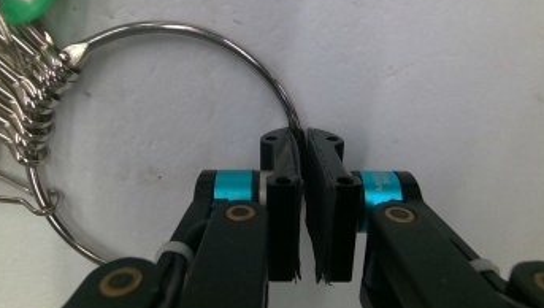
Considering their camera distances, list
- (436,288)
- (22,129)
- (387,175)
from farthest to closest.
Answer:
(22,129) → (387,175) → (436,288)

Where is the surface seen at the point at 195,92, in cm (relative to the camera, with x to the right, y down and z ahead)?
(-2.3, -1.8, 10.2)

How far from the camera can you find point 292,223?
7.1cm

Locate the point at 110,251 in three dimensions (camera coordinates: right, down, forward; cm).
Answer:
(-5.8, 3.5, 12.3)

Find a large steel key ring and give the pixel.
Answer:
(165, 27)

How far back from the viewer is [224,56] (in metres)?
0.099

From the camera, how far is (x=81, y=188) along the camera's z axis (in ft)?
0.377

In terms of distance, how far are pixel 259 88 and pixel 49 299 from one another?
11.5 cm

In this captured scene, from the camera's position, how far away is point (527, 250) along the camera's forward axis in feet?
0.382

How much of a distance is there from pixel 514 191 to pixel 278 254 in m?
0.084

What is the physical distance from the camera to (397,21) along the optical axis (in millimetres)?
94

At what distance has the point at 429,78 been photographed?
9.9 centimetres

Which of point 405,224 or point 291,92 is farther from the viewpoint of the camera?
point 291,92

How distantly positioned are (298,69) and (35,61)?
7.4cm

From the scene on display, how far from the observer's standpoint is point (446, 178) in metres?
0.109

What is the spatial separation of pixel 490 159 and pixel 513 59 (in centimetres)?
3.0

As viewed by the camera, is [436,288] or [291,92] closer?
[436,288]

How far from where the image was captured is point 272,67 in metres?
0.099
